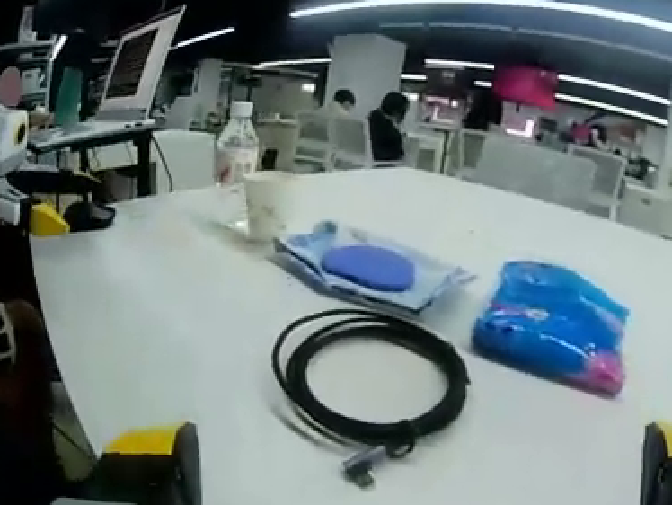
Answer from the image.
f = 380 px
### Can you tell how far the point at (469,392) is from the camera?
247 mm.

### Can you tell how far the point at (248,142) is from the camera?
519 mm.

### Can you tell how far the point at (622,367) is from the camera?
226 mm.

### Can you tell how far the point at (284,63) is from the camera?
5169 mm.

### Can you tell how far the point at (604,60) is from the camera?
3958 mm.

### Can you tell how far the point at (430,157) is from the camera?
4040 mm.

